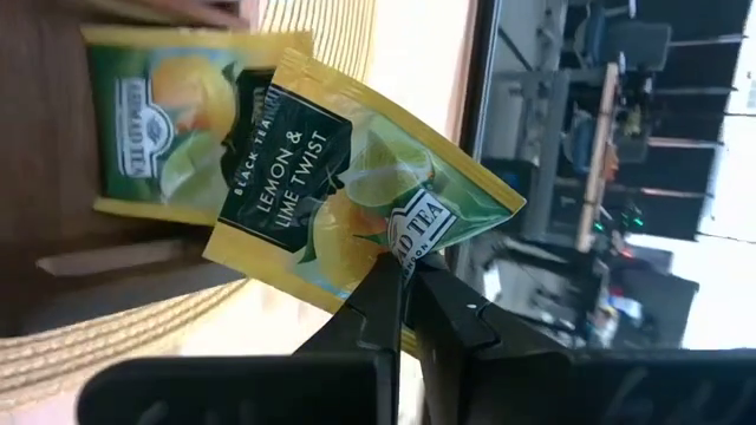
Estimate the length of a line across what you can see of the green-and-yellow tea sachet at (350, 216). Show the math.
Real size ≈ 5.7 cm
Opposite edges: (302, 298), (411, 116)
Apparent size = sqrt((411 - 302)^2 + (298 - 116)^2) = 212 px
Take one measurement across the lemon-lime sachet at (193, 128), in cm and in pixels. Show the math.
Real size ≈ 6.7 cm
Opposite edges: (190, 223), (197, 30)
Apparent size = sqrt((197 - 190)^2 + (223 - 30)^2) = 193 px
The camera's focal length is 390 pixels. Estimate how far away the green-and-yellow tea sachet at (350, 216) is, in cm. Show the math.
Depth = focal length * real size / apparent size = 390 * 5.7 / 212 = 10.5 cm
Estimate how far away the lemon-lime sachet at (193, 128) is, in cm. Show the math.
Depth = focal length * real size / apparent size = 390 * 6.7 / 193 = 13.5 cm
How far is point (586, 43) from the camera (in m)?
3.563
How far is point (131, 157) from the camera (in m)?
0.134
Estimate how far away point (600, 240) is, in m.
3.161
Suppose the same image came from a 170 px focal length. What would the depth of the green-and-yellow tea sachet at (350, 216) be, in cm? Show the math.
Depth = focal length * real size / apparent size = 170 * 5.7 / 212 = 4.6 cm
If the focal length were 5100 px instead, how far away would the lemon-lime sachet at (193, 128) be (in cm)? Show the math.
Depth = focal length * real size / apparent size = 5100 * 6.7 / 193 = 177.0 cm
